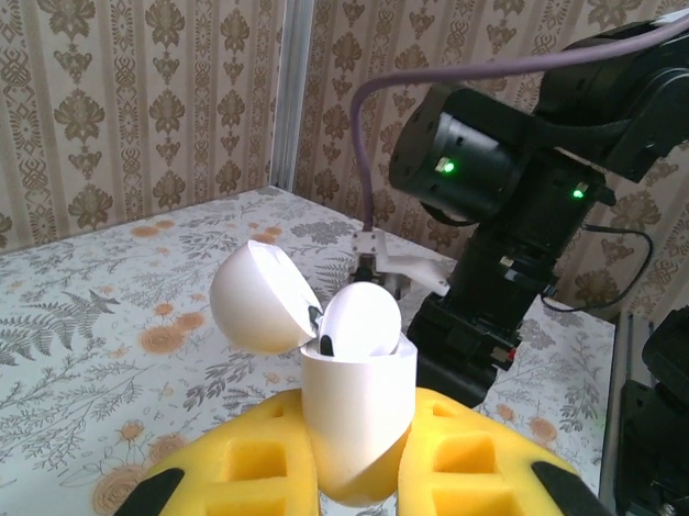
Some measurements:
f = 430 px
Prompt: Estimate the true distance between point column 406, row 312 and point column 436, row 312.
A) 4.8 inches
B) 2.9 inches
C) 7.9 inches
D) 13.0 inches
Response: D

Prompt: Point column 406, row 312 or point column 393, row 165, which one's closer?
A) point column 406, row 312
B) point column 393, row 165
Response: B

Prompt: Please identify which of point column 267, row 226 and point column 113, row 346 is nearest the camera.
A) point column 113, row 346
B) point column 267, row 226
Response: A

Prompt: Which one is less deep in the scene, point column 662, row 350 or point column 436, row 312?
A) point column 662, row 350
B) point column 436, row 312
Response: B

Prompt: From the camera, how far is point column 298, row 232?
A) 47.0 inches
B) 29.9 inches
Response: B

